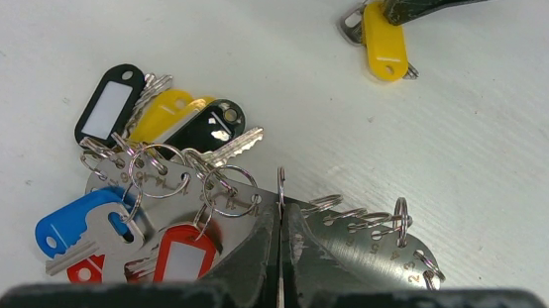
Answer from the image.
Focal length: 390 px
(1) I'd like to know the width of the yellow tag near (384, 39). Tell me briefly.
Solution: 2.1cm, roughly.
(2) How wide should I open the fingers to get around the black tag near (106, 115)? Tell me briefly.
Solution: 2.2cm wide.
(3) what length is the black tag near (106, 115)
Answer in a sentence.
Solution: That's around 4.1cm.
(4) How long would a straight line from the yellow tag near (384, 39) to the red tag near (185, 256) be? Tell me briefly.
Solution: Roughly 14.5cm in a straight line.
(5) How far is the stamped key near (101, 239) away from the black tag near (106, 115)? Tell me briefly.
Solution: roughly 6.2cm
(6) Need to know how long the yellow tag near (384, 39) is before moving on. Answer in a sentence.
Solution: It measures roughly 4.5cm.
